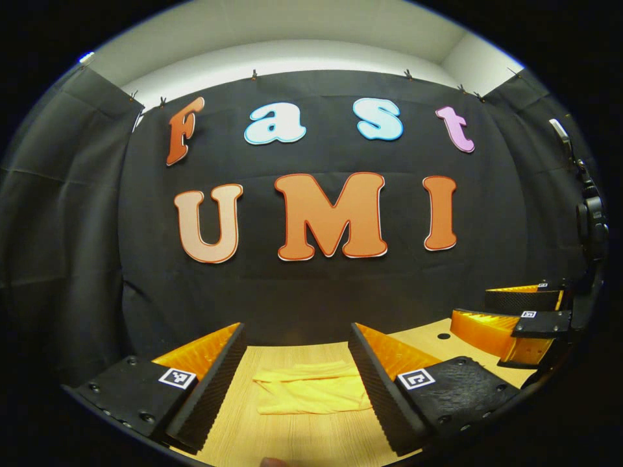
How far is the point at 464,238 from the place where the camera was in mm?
661

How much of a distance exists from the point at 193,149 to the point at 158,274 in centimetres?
59.2

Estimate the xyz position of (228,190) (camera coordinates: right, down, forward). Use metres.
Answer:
(-0.281, -0.170, 0.658)

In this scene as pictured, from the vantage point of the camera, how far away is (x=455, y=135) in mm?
615

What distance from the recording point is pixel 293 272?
2.246 ft

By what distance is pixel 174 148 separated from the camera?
65.6 cm

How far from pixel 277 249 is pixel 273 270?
85 millimetres

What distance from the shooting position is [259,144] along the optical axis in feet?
2.147

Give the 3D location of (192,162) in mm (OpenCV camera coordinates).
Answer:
(-452, -316, 662)

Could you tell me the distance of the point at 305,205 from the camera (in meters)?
0.660

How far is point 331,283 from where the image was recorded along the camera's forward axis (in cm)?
69.6

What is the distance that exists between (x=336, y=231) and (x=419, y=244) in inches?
13.01

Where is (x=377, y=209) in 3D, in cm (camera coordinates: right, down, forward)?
(22.6, -9.2, 68.1)

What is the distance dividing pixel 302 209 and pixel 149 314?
0.840 m

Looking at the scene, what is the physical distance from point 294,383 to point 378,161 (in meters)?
0.851

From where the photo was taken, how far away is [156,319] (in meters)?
0.648

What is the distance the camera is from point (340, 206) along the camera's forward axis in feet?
2.196

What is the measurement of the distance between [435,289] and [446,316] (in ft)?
0.638
